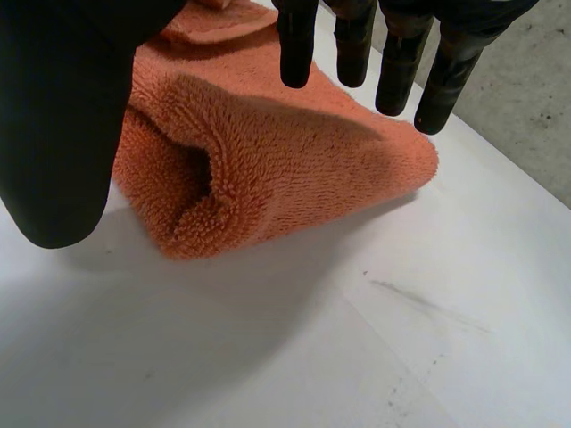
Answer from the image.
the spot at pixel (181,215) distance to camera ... 133 millimeters
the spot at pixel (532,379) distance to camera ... 182 millimeters
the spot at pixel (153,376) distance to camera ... 98 millimeters
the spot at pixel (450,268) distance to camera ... 219 millimeters
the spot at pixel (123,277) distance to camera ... 113 millimeters
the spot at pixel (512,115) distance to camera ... 552 millimeters
